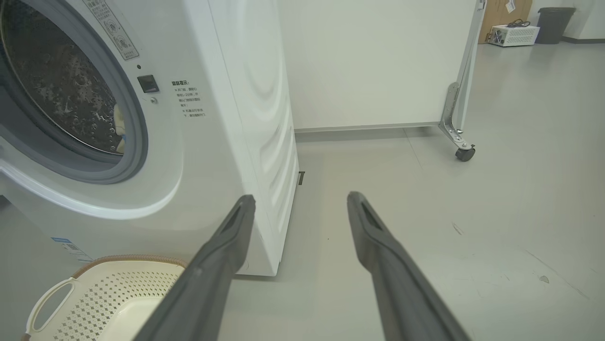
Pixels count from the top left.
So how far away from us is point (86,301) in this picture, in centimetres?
47.2
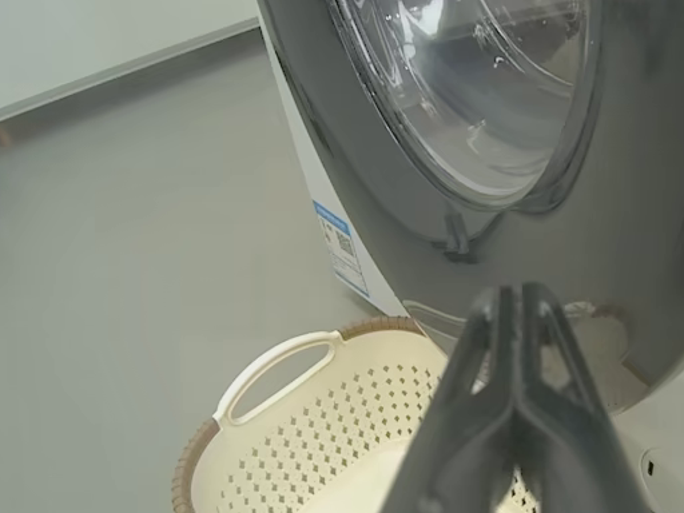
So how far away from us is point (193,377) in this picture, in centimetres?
75.5
